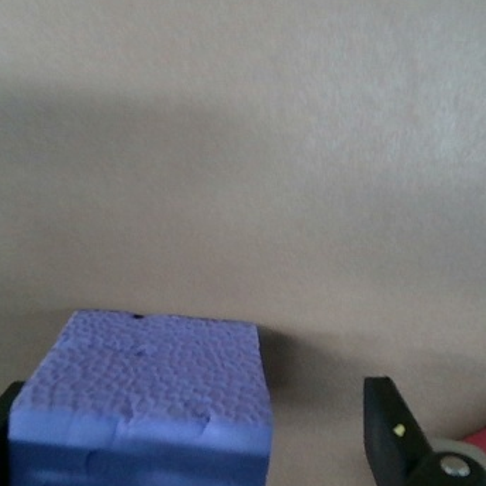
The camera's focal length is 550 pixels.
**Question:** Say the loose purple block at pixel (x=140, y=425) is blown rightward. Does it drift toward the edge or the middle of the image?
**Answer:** The middle

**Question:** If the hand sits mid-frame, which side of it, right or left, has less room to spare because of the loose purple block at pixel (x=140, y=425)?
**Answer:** Left

